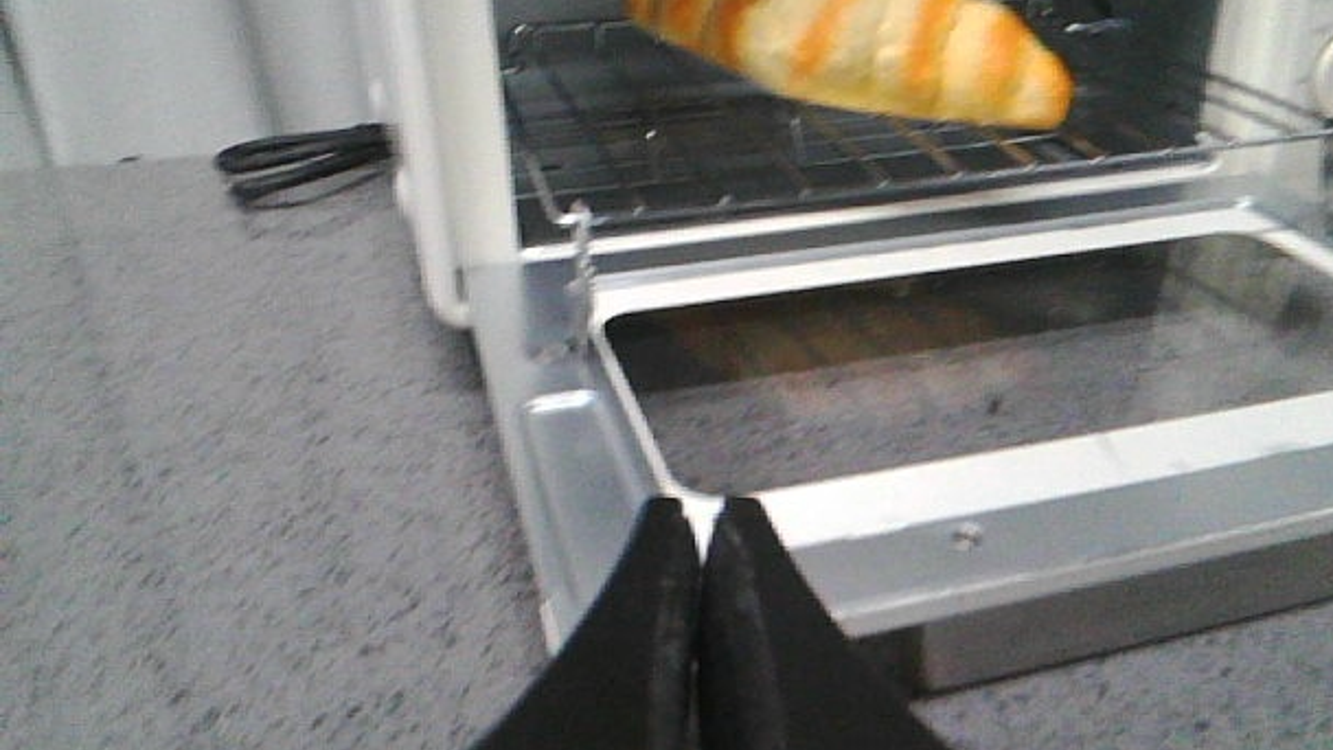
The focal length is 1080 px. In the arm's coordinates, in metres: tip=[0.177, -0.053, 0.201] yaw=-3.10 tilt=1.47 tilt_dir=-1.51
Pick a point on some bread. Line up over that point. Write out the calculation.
Bread: at (856, 20)
Spot straight below the gripper: below the image
Offset right in the image ≈ 0.049 m
Offset up in the image ≈ 0.232 m
Image right, in the arm's axes = (cos(yaw), sin(yaw)) = (cos(-3.10), sin(-3.10)) = (-0.999, -0.042)
Image up, in the arm's axes = (-sin(yaw), cos(yaw)) = (0.042, -0.999)
Move = offset right × image right + offset up × image up = 0.049 × (-0.999, -0.042) + 0.232 × (0.042, -0.999) = (-0.039, -0.234) m
Goal = tip + move = (0.177, -0.053) + (-0.039, -0.234) = (0.138, -0.287) m
Length of the move = √((-0.039)² + (-0.234)²) = 0.237 m
Already lined up (within 0.02 m)? 0.237 ≥ 0.02, so no
